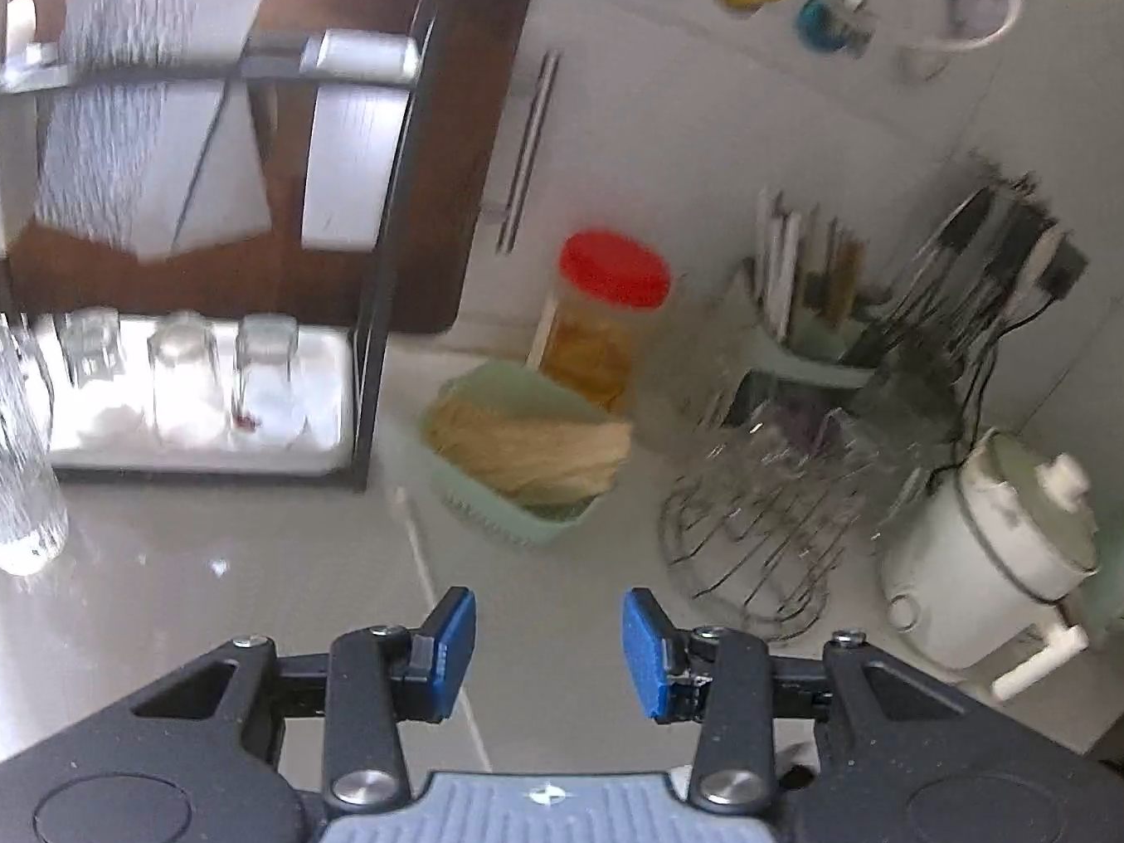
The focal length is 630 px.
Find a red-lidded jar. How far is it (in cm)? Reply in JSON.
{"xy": [614, 283], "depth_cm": 45.7}
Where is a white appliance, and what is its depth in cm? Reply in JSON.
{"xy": [982, 567], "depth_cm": 43.1}
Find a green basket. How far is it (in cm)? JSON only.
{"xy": [503, 387], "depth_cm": 49.5}
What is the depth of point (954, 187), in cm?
52.8
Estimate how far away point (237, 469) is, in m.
0.404
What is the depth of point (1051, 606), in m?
0.416
